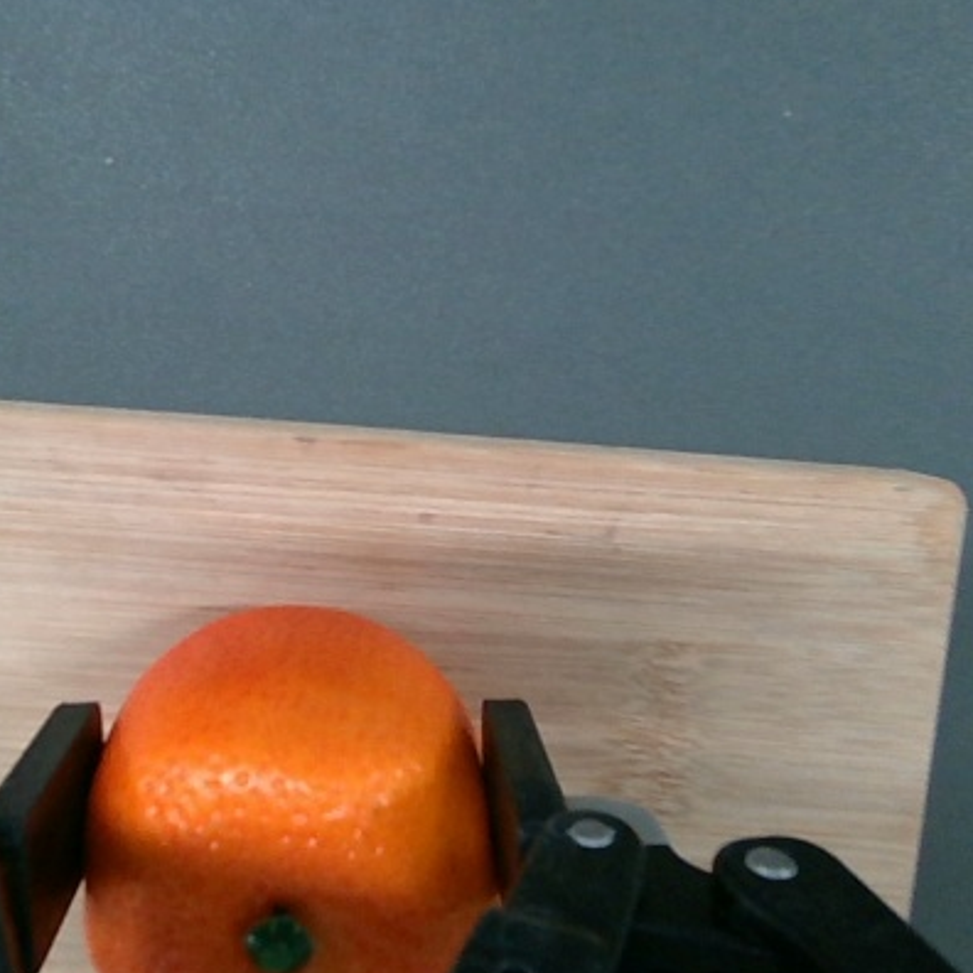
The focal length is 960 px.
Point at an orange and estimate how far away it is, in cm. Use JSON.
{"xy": [288, 826], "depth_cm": 12.5}
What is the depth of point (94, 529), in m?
0.18
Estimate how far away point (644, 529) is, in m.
0.18
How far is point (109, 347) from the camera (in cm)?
19.4
